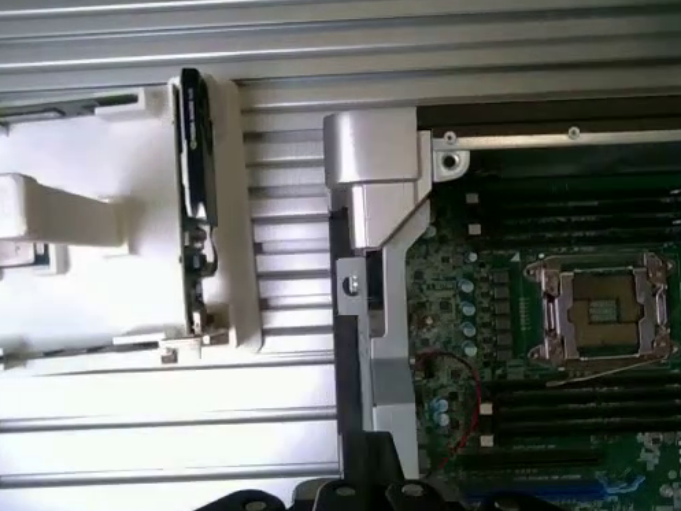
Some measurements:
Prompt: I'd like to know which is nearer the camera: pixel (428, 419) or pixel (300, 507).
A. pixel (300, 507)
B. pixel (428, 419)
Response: A.

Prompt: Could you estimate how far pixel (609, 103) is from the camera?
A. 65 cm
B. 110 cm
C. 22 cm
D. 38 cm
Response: C.

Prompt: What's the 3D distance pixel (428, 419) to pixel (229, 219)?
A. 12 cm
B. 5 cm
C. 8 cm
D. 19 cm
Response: D.

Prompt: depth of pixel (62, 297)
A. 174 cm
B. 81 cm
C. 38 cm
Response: C.

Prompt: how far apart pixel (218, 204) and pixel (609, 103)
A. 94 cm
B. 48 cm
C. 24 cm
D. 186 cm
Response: C.

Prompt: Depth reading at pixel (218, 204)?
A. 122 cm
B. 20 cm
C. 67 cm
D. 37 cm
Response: D.

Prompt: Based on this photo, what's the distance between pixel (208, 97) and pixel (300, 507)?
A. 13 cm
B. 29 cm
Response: B.

